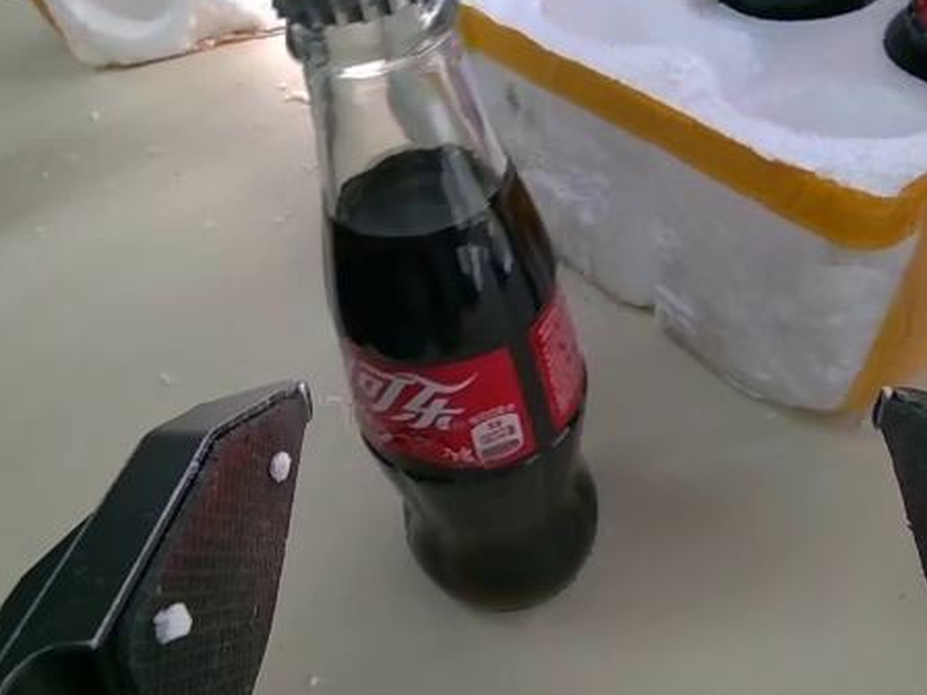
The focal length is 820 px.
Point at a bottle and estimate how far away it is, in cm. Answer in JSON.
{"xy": [445, 298], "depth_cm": 15.4}
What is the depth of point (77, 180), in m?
0.443
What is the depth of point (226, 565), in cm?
7.5
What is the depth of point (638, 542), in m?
0.253
